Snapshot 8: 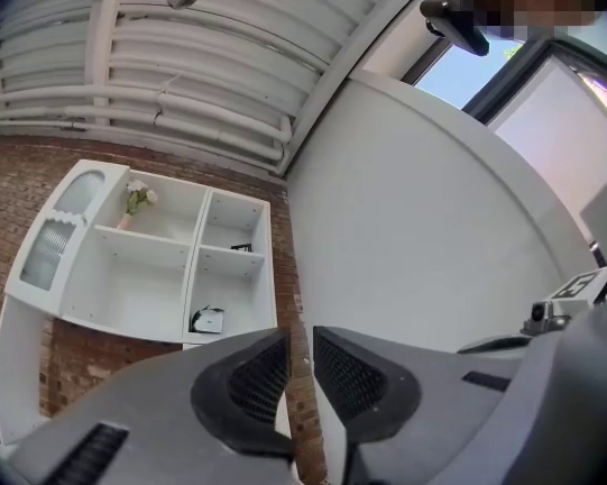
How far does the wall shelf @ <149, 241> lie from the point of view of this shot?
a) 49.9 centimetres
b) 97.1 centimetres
a) 49.9 centimetres
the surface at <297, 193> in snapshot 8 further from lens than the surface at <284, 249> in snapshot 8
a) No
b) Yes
b) Yes
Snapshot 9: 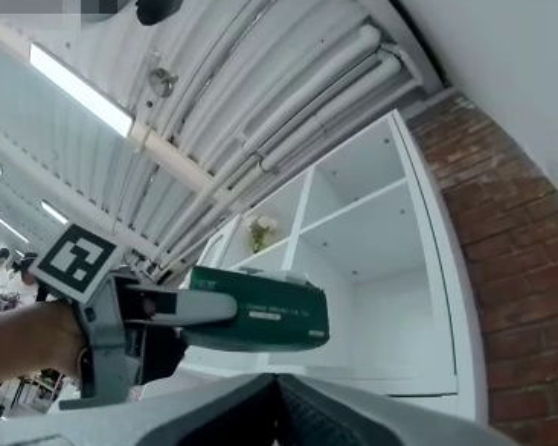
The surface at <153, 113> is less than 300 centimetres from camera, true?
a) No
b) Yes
b) Yes
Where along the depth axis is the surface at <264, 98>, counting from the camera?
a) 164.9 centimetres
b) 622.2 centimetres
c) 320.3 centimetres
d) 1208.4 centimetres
a) 164.9 centimetres
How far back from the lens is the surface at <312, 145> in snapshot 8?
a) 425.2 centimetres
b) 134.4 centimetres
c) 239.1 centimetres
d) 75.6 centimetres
b) 134.4 centimetres
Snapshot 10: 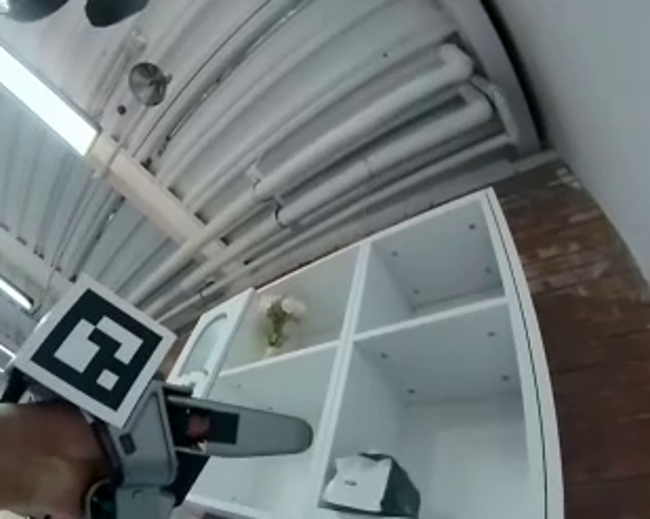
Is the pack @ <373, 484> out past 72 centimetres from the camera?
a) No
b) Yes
a) No
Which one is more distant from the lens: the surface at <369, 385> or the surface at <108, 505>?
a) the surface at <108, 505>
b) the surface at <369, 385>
b) the surface at <369, 385>
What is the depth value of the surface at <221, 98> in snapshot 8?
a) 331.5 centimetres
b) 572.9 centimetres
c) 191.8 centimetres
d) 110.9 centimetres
d) 110.9 centimetres
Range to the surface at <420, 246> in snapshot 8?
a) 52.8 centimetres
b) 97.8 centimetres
a) 52.8 centimetres
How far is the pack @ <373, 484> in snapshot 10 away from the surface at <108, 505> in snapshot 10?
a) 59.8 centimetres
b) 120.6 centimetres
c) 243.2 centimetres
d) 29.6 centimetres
d) 29.6 centimetres
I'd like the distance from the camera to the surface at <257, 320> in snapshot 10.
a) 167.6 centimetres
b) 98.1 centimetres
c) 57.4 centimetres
b) 98.1 centimetres
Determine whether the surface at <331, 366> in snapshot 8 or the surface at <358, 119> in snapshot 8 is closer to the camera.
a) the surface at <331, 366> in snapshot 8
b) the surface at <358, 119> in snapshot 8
a) the surface at <331, 366> in snapshot 8
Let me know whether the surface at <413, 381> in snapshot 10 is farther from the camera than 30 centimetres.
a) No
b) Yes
b) Yes
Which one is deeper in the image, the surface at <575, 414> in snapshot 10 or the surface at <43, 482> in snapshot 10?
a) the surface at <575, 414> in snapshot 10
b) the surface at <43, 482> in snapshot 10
a) the surface at <575, 414> in snapshot 10
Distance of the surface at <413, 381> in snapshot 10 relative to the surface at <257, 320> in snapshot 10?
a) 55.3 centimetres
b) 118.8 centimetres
a) 55.3 centimetres
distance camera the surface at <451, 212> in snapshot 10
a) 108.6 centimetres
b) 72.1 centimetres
b) 72.1 centimetres
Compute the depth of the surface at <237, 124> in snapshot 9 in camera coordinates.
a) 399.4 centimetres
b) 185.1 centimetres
b) 185.1 centimetres
